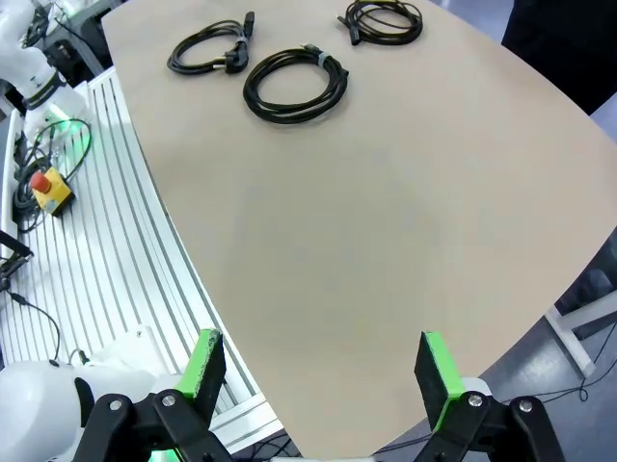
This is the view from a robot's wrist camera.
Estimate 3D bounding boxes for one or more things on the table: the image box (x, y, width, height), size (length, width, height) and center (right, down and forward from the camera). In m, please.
1. coiled black cable: [243, 44, 106, 80], [0.157, 0.141, 0.022], [-0.021, -0.209, 0.467] m

